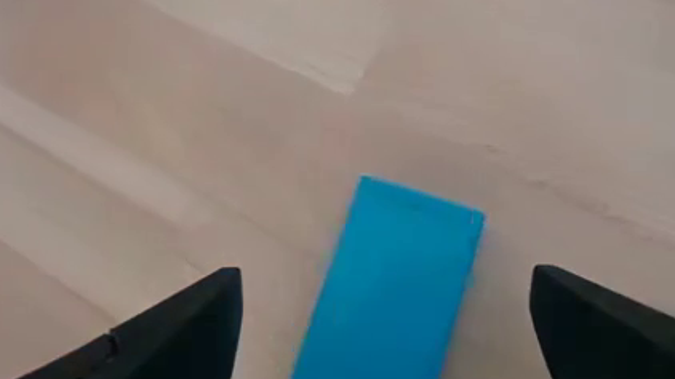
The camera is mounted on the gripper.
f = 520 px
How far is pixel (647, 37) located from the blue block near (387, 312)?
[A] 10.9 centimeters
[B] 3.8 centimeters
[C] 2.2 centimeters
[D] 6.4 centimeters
[A]
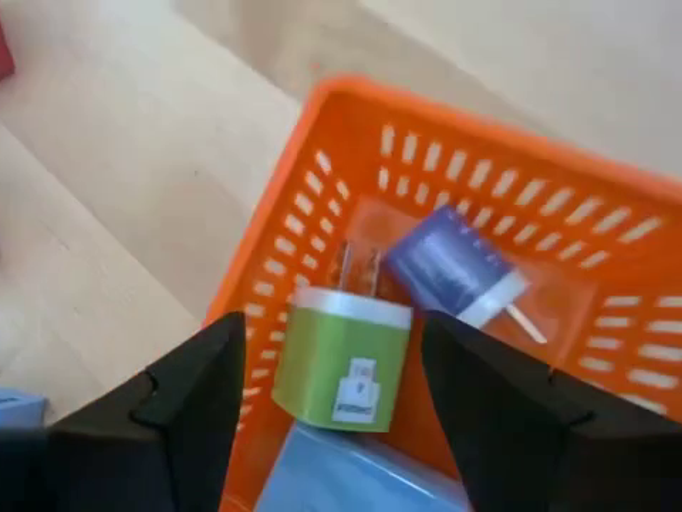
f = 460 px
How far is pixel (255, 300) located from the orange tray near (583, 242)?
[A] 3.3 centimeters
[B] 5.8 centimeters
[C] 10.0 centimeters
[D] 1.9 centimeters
[C]
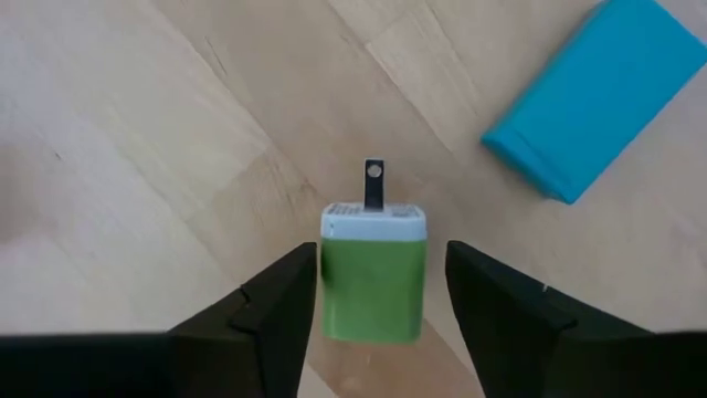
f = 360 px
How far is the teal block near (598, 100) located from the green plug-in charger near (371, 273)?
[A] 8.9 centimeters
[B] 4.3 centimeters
[A]
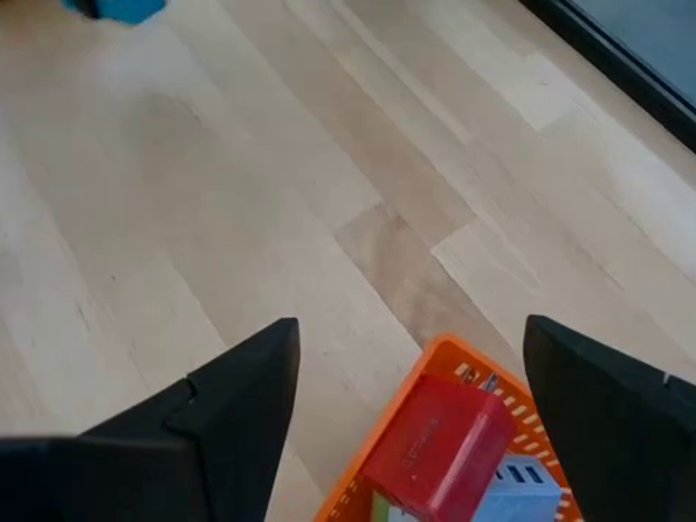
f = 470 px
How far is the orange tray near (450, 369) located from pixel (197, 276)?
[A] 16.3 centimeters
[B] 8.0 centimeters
[A]
